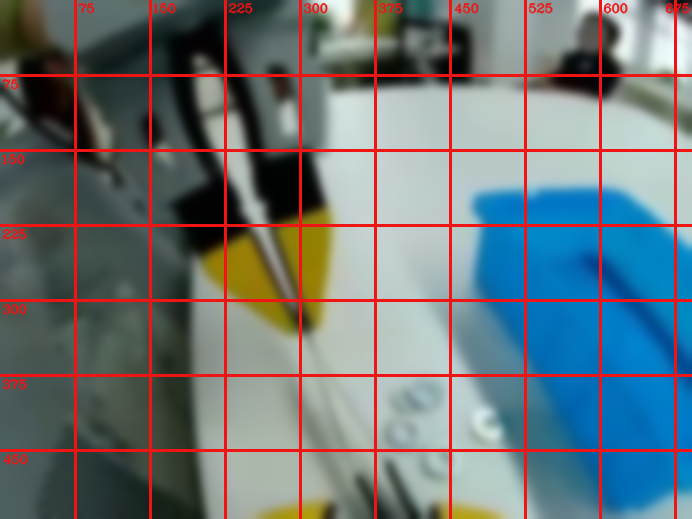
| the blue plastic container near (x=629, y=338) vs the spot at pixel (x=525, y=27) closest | The blue plastic container near (x=629, y=338) |
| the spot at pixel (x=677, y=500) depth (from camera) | 9 centimetres |
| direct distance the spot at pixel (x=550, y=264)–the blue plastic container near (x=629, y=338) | 7 centimetres |
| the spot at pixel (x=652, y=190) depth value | 33 centimetres |
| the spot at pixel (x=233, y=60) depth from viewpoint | 11 centimetres |
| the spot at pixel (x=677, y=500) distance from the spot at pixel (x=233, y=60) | 25 centimetres |
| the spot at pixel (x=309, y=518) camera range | 8 centimetres |
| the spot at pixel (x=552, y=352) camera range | 14 centimetres |
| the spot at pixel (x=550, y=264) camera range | 21 centimetres |
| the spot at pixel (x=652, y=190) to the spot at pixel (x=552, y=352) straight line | 35 centimetres |
